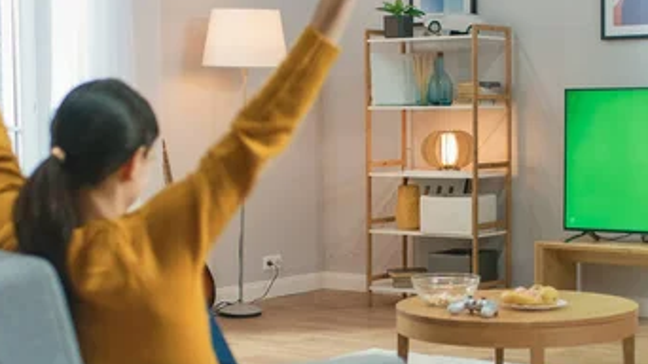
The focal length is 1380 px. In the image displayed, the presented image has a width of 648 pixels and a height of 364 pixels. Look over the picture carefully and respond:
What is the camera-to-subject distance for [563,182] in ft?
22.7

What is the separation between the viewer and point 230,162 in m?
2.02

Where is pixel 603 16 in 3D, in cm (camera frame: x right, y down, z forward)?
(139, -82, 682)

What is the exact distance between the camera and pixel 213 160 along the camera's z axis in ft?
6.67

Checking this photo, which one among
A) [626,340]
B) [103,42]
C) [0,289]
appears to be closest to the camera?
[0,289]

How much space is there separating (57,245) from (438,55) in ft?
16.8

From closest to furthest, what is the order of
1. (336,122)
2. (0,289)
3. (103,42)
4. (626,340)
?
1. (0,289)
2. (626,340)
3. (103,42)
4. (336,122)

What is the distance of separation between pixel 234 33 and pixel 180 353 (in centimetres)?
486

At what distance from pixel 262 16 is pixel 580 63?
1616 mm

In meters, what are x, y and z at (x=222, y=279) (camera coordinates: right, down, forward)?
(-0.53, 0.51, 7.33)

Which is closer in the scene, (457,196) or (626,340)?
(626,340)

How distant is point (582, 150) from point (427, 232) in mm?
927

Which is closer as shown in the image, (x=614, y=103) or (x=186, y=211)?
(x=186, y=211)

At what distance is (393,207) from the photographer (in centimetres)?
772

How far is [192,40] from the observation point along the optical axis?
23.4 feet

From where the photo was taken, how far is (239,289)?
7.32 meters

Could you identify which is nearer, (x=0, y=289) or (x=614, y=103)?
(x=0, y=289)

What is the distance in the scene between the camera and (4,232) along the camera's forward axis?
221 centimetres

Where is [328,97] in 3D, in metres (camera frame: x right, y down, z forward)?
(0.03, -0.48, 7.90)

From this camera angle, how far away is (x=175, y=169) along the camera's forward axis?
7.07 m

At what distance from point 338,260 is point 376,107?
3.68 feet

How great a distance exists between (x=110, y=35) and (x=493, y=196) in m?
2.09

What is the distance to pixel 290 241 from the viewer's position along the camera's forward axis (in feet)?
25.5
